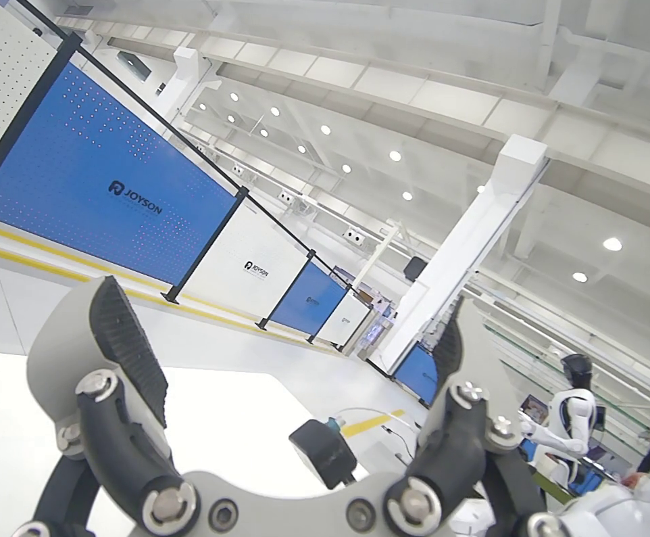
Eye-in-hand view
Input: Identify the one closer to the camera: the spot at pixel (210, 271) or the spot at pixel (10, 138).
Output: The spot at pixel (10, 138).
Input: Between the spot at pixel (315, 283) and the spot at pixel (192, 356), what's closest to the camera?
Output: The spot at pixel (192, 356).
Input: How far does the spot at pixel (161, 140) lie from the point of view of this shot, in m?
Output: About 2.0 metres.
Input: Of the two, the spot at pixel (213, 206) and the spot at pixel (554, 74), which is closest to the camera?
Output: The spot at pixel (213, 206).
